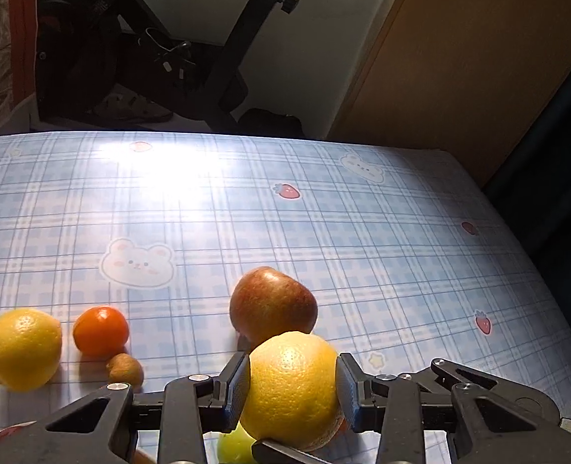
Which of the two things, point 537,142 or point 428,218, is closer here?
point 428,218

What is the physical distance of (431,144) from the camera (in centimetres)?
62.1

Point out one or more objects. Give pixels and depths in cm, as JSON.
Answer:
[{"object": "smaller yellow lemon", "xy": [24, 350], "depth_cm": 18.1}, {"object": "blue plaid tabletop", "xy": [348, 216], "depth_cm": 41.7}, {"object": "large round yellow-orange citrus fruit", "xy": [294, 384], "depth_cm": 13.8}, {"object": "tiny brown fruit", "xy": [125, 370], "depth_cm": 21.7}, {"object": "small orange mandarin", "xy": [100, 330], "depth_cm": 22.6}]

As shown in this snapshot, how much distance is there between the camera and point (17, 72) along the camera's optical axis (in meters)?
0.746

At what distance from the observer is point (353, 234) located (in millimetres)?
399

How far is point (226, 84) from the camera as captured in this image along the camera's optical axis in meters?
0.934

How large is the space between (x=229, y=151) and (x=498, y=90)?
17.88 inches

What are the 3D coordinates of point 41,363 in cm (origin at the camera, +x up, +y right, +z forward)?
(-7.9, -15.8, 18.9)

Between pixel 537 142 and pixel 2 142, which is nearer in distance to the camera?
pixel 2 142

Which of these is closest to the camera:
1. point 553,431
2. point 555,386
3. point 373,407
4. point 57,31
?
point 553,431

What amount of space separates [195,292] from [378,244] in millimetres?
208

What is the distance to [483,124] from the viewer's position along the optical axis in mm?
570

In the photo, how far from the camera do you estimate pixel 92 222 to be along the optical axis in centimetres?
31.4

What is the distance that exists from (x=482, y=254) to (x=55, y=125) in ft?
4.014

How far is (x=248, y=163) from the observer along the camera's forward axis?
432 mm

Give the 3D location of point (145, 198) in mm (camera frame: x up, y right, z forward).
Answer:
(36, -139, 353)

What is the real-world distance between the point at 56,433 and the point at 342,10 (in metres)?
1.165

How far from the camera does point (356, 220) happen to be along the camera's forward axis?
417mm
